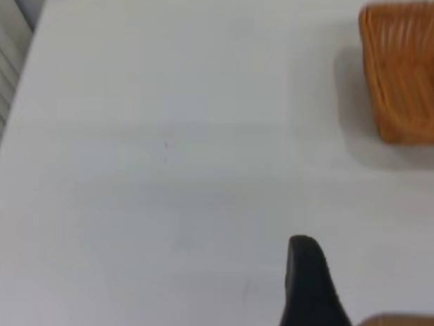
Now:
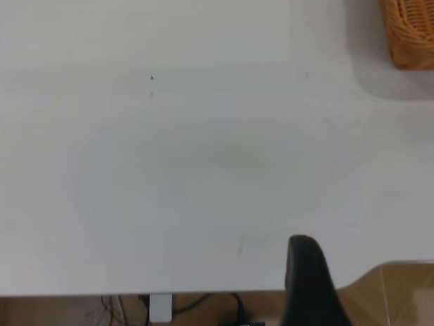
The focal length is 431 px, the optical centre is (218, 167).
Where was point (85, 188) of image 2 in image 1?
[101, 238]
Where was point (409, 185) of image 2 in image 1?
[394, 248]
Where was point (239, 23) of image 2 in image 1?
[245, 96]
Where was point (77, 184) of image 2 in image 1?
[94, 234]
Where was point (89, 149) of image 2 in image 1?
[107, 202]
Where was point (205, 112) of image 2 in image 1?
[212, 173]
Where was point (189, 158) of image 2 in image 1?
[196, 214]
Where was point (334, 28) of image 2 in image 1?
[328, 104]
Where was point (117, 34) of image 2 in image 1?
[137, 101]
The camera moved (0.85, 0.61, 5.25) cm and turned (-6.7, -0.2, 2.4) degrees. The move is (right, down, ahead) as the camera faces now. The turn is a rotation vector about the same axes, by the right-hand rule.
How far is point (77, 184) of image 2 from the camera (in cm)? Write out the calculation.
Match in image 1: (94, 234)
Lens distortion: small
With the camera's turn undone = (94, 234) rotated by (6.7, 0.2, -2.4) degrees = (99, 188)
Shift in x = 99 - 77 = 22 px
Pixels from centre = 99 - 218 = -119 px
Depth = (focal length * move right - pixels from centre * move ahead) / shift = (431 * 0.85 - (-119) * 5.25) / 22 = (366.35 - (-624.75)) / 22 = 991.1 / 22 = 45.1 cm
